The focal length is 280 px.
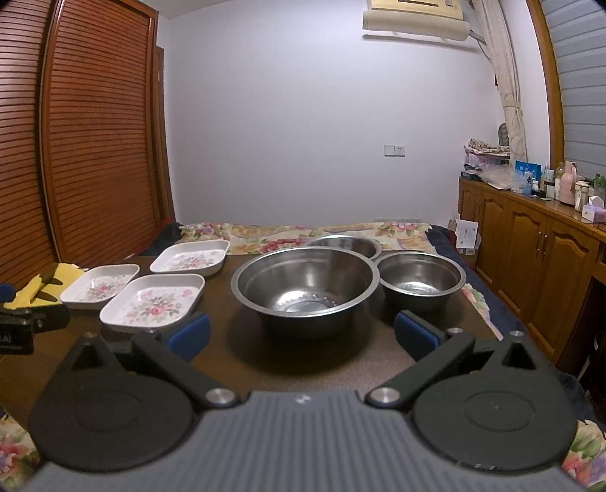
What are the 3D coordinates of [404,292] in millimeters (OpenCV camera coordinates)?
(113, 51, 305)

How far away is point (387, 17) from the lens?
1535 millimetres

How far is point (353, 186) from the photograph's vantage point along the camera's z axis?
2.199m

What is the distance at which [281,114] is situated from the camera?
2055 millimetres

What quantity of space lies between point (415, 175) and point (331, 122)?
800mm

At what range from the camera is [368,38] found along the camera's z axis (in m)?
1.770

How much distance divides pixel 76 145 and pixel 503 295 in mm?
2338

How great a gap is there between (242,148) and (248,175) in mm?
237

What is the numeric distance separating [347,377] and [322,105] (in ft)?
7.089

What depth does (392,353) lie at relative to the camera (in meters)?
0.273

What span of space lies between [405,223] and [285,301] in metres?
1.310

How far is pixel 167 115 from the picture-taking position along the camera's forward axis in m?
2.118

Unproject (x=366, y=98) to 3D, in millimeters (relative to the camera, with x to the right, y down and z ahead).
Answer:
(480, -1179, 1957)

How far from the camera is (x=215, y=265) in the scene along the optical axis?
467 mm

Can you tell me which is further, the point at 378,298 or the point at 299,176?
the point at 299,176

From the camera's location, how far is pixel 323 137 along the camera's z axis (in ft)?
6.863

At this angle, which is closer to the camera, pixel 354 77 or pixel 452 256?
pixel 452 256

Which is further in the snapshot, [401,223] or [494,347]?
[401,223]

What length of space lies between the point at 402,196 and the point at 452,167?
20.70 inches

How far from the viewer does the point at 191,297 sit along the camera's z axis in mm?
388

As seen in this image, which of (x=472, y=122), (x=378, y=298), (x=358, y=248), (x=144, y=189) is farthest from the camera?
(x=472, y=122)

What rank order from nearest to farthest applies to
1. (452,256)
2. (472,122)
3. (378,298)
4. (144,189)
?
(378,298), (452,256), (144,189), (472,122)

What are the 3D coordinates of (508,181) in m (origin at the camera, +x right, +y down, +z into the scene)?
(1.329, -0.440, 1.453)
